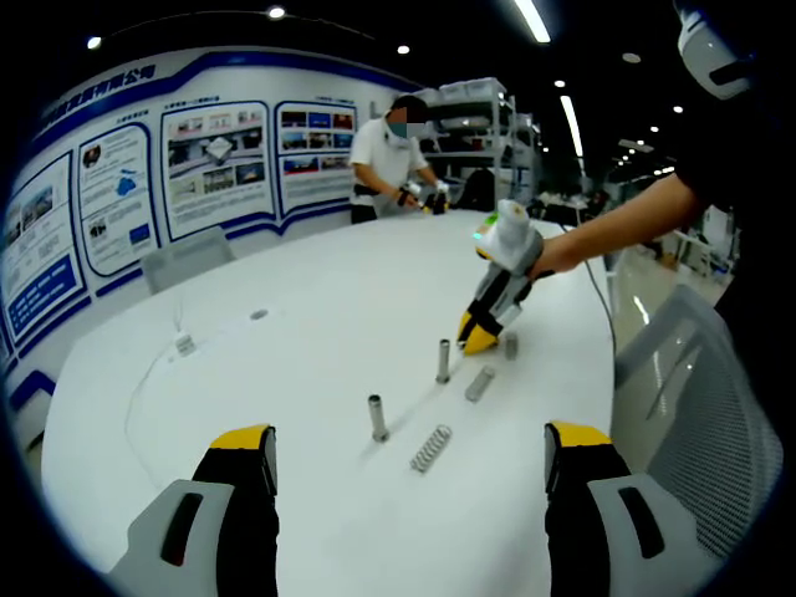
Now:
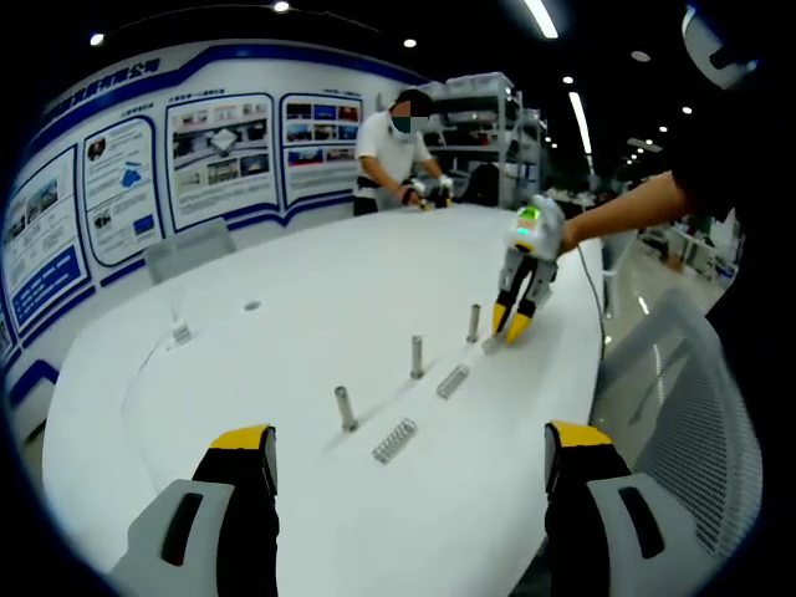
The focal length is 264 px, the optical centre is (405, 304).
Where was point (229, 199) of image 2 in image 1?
[225, 208]
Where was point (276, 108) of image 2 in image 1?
[271, 116]
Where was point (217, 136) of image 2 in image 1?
[212, 144]
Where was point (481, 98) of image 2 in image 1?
[475, 104]
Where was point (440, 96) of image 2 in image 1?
[435, 102]
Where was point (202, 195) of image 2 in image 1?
[197, 204]
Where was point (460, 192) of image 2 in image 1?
[456, 198]
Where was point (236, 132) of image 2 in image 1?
[232, 140]
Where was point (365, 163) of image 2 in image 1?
[358, 171]
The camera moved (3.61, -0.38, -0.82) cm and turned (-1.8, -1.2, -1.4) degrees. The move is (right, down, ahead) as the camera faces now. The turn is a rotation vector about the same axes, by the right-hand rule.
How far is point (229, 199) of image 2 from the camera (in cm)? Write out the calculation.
In image 1: (225, 208)
Lens distortion: too large to triangulate
Estimated depth ≈ 164.1 cm
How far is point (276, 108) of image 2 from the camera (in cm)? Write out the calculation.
In image 1: (271, 116)
Lens distortion: too large to triangulate
Estimated depth ≈ 159.6 cm
